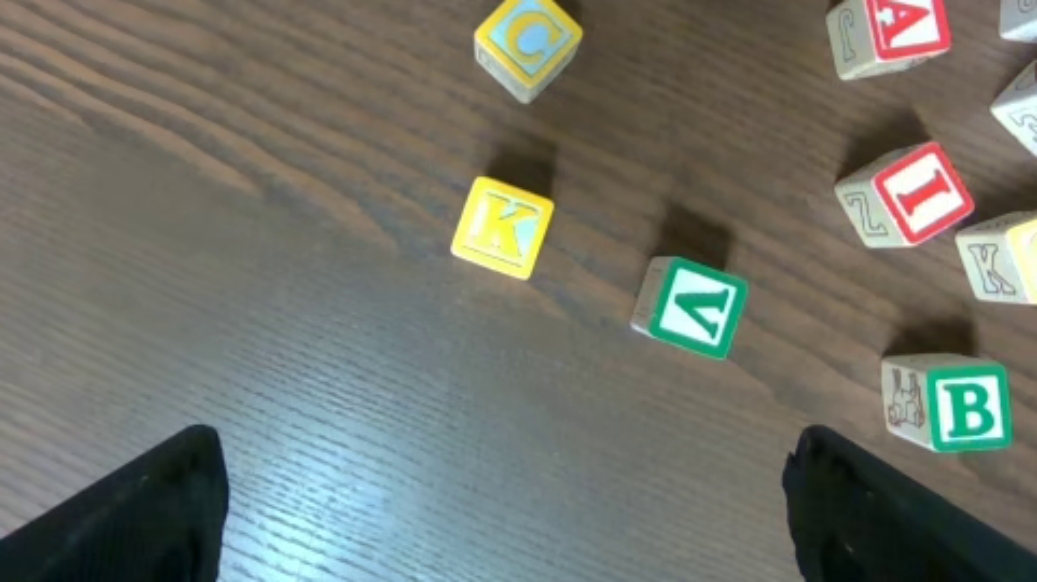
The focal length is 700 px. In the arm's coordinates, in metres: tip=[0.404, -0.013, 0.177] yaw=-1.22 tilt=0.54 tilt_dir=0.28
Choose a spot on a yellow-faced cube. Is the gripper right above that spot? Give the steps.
Yellow-faced cube: pixel (503, 227)
Spot straight below the gripper: (477, 341)
Error right in the picture ~ 0.008 m
Error up in the picture ~ 0.044 m
Picture right, in the arm's axes = (cos(yaw), sin(yaw)) = (cos(-1.22), sin(-1.22)) = (0.344, -0.939)
Picture up, in the arm's axes = (-sin(yaw), cos(yaw)) = (0.939, 0.344)
Move = error right * picture right + error up * picture up = 0.008 * (0.344, -0.939) + 0.044 * (0.939, 0.344) = (0.044, 0.008) m
Target = tip + move = (0.404, -0.013) + (0.044, 0.008) = (0.448, -0.005) m
Length of the move = sqrt(0.044**2 + 0.008**2) = 0.045 m
Lined up (within 0.02 m)? 0.045 >= 0.02, so no
